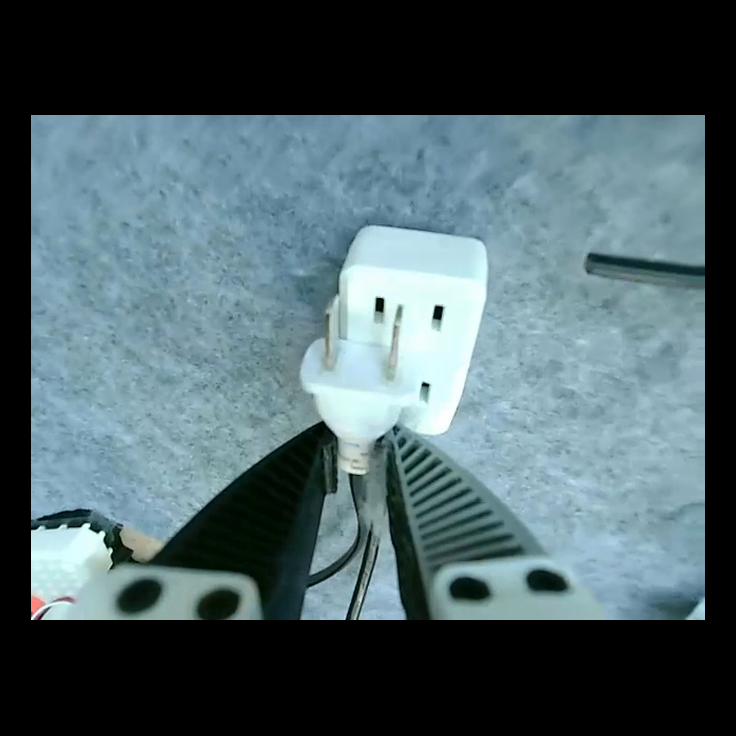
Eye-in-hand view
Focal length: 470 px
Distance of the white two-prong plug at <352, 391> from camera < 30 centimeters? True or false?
True.
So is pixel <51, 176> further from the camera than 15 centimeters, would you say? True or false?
False.
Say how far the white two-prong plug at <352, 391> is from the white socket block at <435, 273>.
3.1 centimeters.
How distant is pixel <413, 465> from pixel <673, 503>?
8.5 centimeters.
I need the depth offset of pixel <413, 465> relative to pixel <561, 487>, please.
-3.5 centimeters.
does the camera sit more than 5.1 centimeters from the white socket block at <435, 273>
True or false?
True.
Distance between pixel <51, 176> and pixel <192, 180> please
3.8 centimeters.
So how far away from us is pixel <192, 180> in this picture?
10.9 centimeters.
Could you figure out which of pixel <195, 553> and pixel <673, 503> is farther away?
Pixel <673, 503>.
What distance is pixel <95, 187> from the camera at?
11.5 centimeters.
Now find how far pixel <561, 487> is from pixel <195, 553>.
10.7 centimeters.
